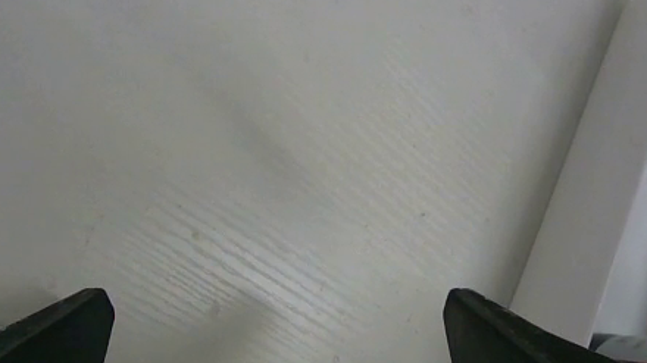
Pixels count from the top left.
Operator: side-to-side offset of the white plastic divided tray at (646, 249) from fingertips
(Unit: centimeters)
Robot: Right: 18.6 centimeters
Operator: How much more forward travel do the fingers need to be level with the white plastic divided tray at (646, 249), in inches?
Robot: 3.9 inches
